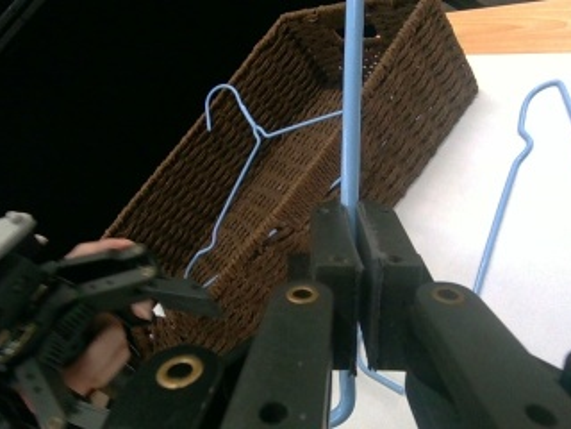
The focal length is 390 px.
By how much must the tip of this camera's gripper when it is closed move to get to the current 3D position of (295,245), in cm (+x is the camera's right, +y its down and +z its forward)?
(-0.8, 1.7, 20.6)

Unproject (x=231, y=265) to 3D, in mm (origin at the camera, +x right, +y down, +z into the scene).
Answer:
(-40, 38, 296)

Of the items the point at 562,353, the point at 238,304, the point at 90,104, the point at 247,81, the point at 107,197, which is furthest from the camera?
the point at 107,197

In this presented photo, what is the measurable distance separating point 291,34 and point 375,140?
27.2 cm

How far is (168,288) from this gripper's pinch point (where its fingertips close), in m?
0.149

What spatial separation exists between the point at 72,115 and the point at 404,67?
92.6 centimetres

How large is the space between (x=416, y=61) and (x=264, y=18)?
0.932 meters

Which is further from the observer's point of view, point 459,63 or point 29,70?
point 29,70

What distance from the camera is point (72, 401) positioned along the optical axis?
20.6cm

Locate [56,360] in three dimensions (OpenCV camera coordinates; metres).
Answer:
(-0.121, 0.077, 0.213)

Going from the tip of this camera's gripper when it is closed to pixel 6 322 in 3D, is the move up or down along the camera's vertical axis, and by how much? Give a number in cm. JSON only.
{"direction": "down", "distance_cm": 4.6}

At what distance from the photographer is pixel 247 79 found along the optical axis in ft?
1.688

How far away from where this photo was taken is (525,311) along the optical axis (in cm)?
24.7

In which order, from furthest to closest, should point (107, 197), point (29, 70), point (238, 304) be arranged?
point (107, 197) > point (29, 70) > point (238, 304)

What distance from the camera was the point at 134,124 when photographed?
3.510ft

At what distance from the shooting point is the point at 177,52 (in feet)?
3.445

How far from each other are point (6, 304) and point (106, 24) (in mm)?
946

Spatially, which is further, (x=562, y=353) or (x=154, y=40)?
(x=154, y=40)

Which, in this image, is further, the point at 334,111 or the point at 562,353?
the point at 334,111

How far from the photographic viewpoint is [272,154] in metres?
0.569

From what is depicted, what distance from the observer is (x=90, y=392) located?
234mm

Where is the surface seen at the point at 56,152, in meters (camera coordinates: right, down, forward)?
(-0.570, -0.154, 1.004)

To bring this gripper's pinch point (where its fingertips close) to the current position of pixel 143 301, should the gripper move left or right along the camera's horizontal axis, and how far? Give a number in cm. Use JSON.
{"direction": "left", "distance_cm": 10.0}

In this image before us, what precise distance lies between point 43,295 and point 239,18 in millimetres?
1057

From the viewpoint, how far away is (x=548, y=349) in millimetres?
228

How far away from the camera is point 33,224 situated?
203 mm
